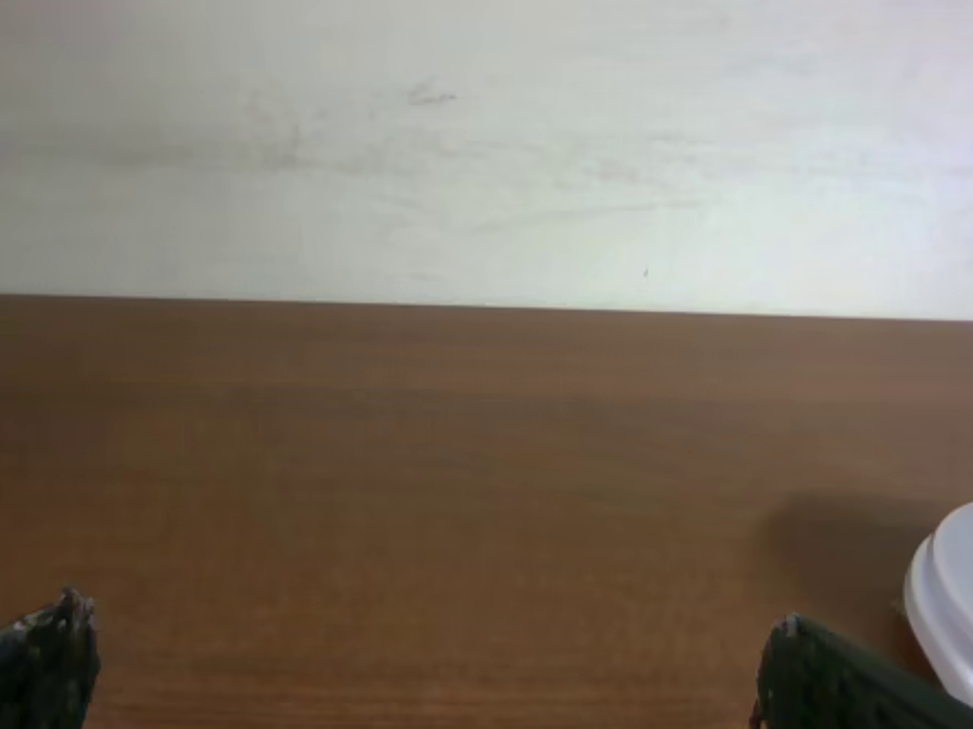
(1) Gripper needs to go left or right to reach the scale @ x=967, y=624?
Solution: Right, as far as I can tell.
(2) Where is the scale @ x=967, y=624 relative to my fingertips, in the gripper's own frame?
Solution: The gripper should go 8.1 in to the right, 5.0 in down and 5.4 in forward.
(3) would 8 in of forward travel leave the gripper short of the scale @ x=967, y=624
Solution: No
